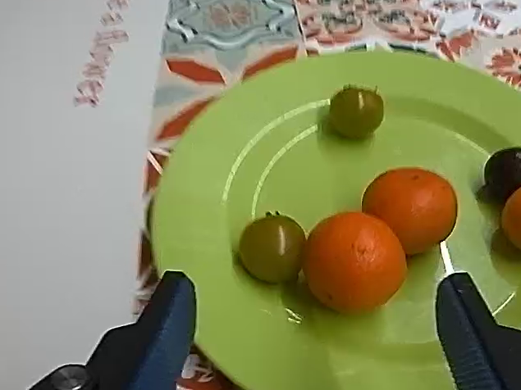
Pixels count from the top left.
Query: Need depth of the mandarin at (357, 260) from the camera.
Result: 7.0 in
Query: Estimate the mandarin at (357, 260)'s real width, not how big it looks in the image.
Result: 1.5 in
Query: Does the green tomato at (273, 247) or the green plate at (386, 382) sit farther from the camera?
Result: The green tomato
